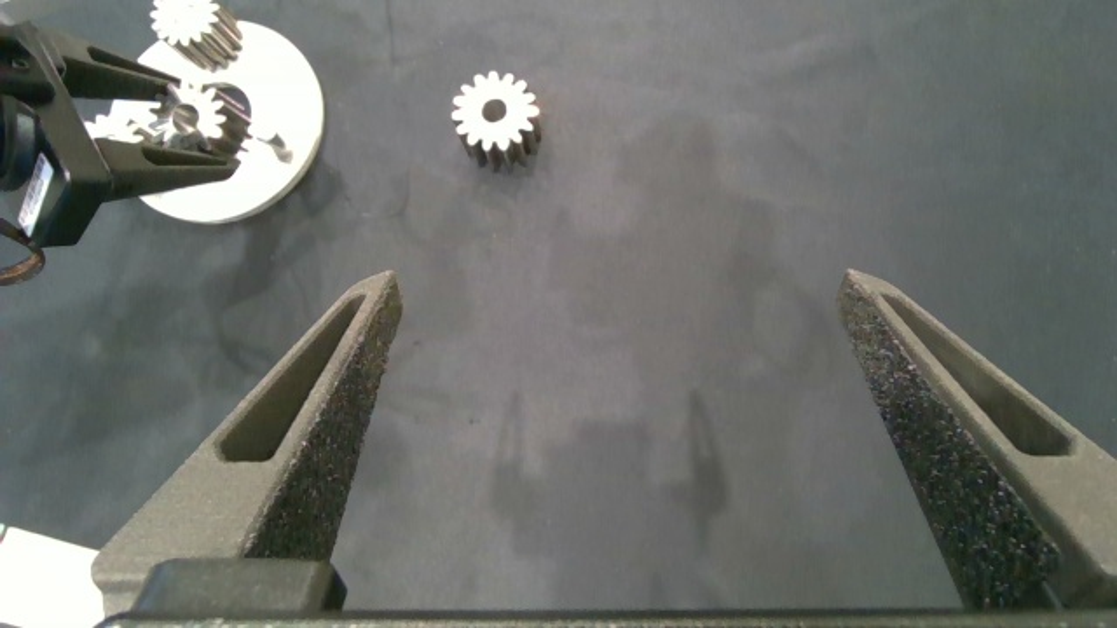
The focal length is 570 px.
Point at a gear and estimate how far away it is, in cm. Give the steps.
Pixel: (494, 116)
Opposite edges: (477, 75), (521, 163)
Size in the image = √((521 − 477)² + (163 − 75)²) = 98 px
True size ≈ 5.6 cm
Depth = focal length × true size / size in the image = 570 × 5.6 / 98 = 32.6 cm
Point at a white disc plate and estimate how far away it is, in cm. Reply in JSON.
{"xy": [269, 72], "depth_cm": 37.1}
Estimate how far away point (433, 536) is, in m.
0.321
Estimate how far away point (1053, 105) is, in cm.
34.5
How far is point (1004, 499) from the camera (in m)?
0.076
